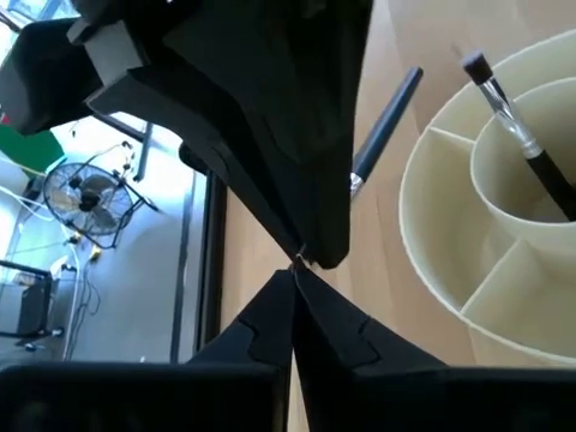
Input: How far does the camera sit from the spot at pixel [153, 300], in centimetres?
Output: The camera is 214.6 cm from the spot at pixel [153, 300].
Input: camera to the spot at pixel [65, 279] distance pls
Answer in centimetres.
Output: 306.6 cm or so.
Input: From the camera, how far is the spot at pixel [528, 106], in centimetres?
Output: Roughly 16.6 cm.
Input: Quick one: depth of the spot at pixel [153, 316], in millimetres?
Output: Looks like 2092 mm.
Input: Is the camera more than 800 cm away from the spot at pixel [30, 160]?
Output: no
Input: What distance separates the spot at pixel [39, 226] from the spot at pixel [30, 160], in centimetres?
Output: The distance is about 68.4 cm.
